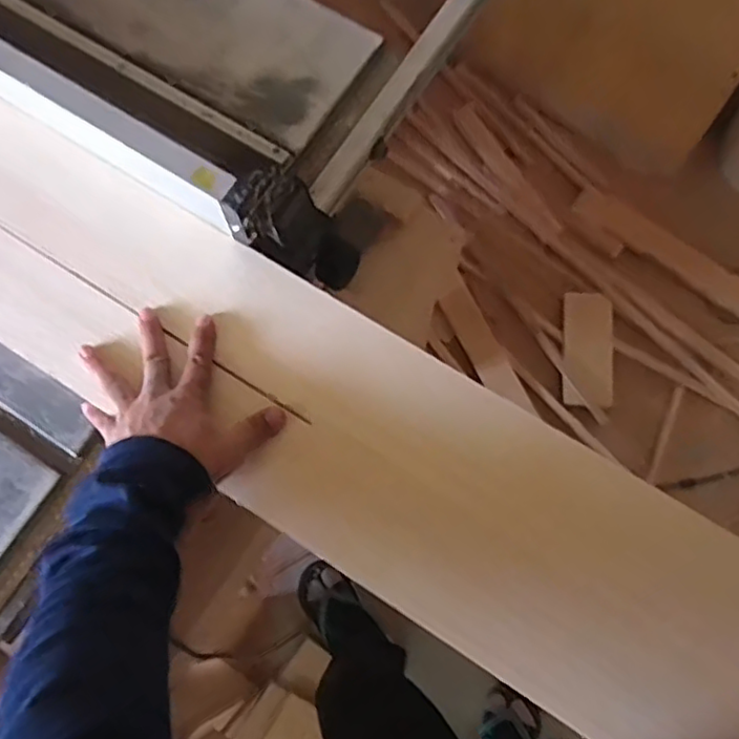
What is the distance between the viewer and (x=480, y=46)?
5.112 feet

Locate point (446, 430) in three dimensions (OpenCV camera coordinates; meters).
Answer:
(0.060, 0.053, 0.548)

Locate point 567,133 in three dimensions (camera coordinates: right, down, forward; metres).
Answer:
(0.419, -0.485, 1.591)

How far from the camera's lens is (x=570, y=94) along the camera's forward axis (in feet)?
5.079

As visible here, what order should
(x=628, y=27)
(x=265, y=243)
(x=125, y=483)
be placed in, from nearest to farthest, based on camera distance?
(x=125, y=483), (x=265, y=243), (x=628, y=27)

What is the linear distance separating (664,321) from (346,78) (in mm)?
999

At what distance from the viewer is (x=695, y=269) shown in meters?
1.468

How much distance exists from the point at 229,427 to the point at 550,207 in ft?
3.869

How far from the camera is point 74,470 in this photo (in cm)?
58.4

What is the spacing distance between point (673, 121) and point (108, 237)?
123.0 centimetres

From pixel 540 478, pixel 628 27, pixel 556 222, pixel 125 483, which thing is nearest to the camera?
pixel 125 483

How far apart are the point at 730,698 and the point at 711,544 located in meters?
0.111

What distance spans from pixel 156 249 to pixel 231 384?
0.143 meters

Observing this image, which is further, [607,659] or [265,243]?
[265,243]

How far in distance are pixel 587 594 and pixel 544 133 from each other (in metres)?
1.287

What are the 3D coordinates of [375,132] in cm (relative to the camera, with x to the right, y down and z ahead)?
(0.3, -21.7, 70.0)

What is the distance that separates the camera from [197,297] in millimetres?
600

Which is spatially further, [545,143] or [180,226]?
[545,143]

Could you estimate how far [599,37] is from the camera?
1419 millimetres

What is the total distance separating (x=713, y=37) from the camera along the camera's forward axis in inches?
50.34

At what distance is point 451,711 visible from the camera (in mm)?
970

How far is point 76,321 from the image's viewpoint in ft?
1.954
